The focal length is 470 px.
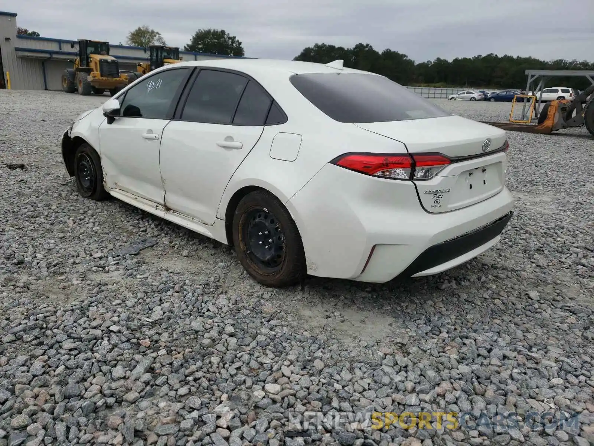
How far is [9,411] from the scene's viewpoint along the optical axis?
7.42ft

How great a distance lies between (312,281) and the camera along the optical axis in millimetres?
3660

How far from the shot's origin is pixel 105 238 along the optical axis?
4.46 meters

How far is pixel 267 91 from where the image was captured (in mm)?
3451

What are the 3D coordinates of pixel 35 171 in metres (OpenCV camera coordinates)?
(-3.82, -0.76, 6.91)

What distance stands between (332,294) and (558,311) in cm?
160

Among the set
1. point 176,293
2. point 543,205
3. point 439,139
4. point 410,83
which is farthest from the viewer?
point 410,83

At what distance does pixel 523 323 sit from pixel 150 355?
242cm

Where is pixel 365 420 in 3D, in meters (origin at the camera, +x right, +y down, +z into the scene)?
(0.33, 0.95, 2.28)

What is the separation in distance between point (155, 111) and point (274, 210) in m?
1.82

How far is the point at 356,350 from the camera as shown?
9.27 feet

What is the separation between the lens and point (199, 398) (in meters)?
2.38

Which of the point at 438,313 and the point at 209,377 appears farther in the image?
the point at 438,313

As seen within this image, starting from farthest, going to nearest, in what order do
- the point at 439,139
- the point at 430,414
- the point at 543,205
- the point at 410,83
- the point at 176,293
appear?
the point at 410,83 > the point at 543,205 > the point at 176,293 > the point at 439,139 > the point at 430,414

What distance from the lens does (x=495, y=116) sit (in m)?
20.0

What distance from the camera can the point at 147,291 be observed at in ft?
11.3

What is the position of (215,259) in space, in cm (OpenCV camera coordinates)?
(-70, 31, 407)

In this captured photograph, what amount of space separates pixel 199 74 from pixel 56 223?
2175 mm

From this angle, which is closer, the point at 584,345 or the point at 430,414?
the point at 430,414

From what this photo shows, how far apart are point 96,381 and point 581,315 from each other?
3.14 metres

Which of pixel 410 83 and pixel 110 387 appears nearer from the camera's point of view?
pixel 110 387

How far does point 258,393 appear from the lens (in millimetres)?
2432

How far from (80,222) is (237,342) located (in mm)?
2787
